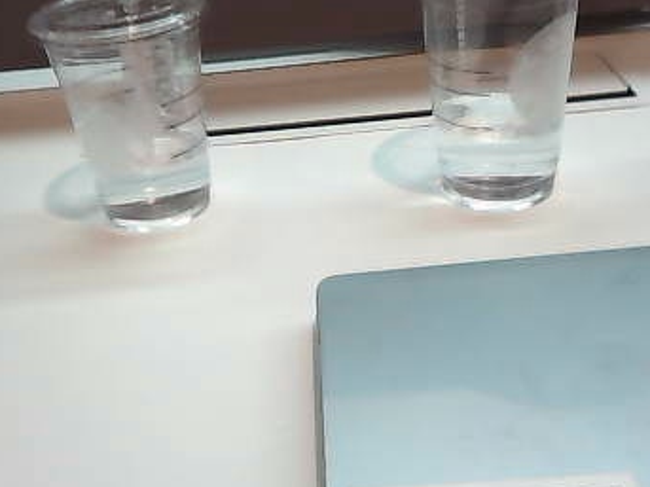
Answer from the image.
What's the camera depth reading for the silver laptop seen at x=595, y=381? 0.319m
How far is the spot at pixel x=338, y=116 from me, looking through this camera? 0.615m
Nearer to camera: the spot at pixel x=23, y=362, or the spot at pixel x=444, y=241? The spot at pixel x=23, y=362
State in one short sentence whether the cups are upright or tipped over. Both cups are upright.
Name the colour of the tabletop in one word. White
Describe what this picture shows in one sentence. Two clear plastic cups holding some water stand on a white surface behind a flat, blue-grey object with a rounded corner that looks like a closed laptop.
